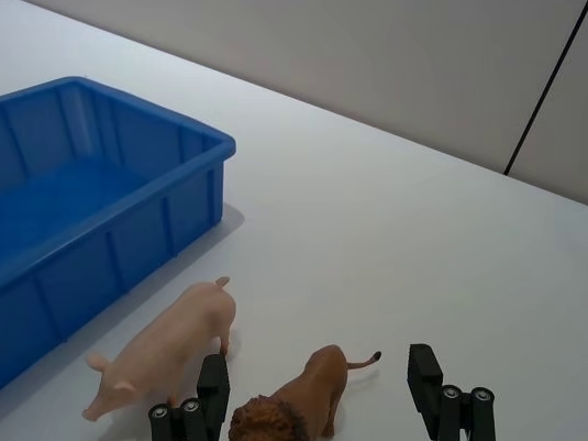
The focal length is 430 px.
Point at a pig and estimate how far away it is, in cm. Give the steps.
Location: (166, 351)
Edge pixels: (89, 405), (236, 306)
Size in pixels = sqrt((236 - 89)^2 + (405 - 306)^2) = 177 px
True size: about 8.6 cm
Distance from the camera = focal length * true size / size in pixels = 430 * 8.6 / 177 = 20.9 cm
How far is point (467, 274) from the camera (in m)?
0.356
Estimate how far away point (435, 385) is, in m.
0.157
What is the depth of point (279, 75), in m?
0.576
